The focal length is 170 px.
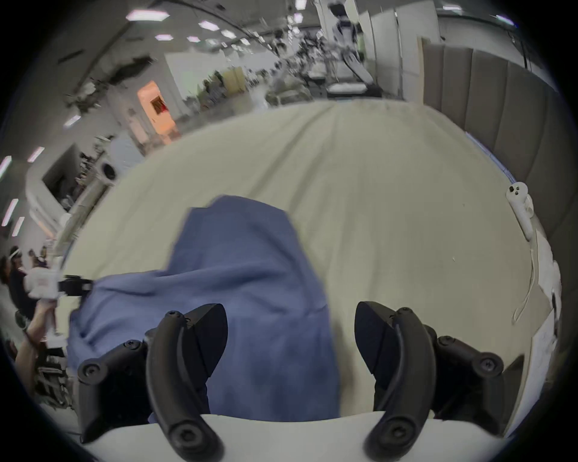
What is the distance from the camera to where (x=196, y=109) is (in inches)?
193.79

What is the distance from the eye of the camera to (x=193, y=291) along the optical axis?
0.20 m

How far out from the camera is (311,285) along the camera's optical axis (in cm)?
15.8

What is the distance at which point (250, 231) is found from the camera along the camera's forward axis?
20.8 centimetres

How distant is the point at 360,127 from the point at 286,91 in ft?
3.23

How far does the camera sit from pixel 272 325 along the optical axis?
0.480 feet

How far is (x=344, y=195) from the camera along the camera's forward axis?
225 millimetres

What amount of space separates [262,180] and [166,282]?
0.22m

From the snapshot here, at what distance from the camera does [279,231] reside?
201 mm

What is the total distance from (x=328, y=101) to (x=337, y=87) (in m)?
1.55

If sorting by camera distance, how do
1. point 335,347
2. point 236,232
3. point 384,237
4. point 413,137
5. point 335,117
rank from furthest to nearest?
point 335,117 > point 413,137 > point 236,232 > point 384,237 > point 335,347

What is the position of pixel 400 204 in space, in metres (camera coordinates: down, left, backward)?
(-0.036, -0.149, -0.196)

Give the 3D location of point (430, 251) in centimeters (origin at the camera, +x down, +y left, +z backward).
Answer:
(2.3, -15.9, -14.9)

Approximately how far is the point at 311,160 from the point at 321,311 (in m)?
0.25

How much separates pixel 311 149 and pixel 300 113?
303 mm

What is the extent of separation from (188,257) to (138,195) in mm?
452

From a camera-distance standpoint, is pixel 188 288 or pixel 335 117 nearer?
pixel 188 288

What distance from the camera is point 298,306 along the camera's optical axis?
0.15 meters

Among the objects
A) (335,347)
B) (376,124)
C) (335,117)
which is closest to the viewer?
(335,347)

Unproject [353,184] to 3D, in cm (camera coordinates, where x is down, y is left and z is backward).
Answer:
(-6.8, -9.4, -23.4)

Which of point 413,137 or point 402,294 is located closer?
point 402,294

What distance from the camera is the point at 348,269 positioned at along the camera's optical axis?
0.535ft

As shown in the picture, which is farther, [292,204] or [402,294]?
[292,204]
